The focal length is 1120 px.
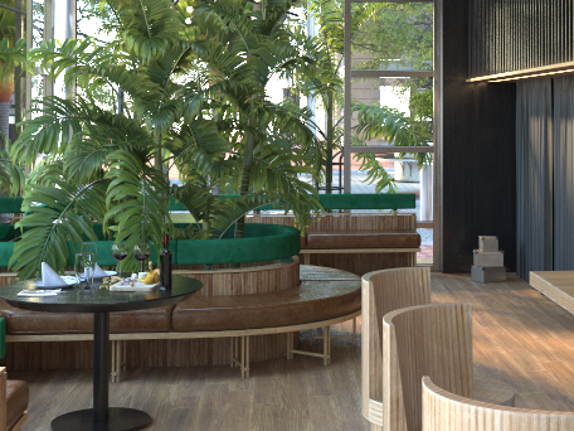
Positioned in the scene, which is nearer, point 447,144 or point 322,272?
point 322,272

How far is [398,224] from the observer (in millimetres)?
11917

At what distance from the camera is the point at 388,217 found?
11904 mm

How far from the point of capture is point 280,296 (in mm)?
7649

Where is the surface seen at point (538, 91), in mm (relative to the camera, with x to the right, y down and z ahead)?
(2400, -1176, 10493)

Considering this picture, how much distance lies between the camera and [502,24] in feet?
32.4

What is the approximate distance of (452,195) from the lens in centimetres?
1184

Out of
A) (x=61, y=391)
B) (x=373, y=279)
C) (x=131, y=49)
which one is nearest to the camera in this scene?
(x=373, y=279)

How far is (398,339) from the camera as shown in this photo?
10.9 feet

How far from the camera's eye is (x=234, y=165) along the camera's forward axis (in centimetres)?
796

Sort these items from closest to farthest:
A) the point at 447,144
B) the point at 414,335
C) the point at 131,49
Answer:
1. the point at 414,335
2. the point at 131,49
3. the point at 447,144

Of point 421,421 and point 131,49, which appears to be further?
point 131,49

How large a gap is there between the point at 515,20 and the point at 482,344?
2853mm

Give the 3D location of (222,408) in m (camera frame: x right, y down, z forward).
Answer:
(-0.36, 1.10, 6.67)

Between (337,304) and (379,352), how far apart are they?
369cm

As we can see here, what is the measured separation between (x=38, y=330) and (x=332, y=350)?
2109 millimetres

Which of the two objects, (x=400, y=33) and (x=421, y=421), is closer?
(x=421, y=421)

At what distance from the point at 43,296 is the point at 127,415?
91 cm

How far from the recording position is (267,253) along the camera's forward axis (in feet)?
25.8

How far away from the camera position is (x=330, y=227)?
469 inches

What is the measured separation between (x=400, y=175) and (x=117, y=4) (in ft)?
15.3

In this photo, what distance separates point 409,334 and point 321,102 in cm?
873

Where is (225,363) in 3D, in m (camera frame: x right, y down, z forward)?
(-0.40, 0.99, 7.81)
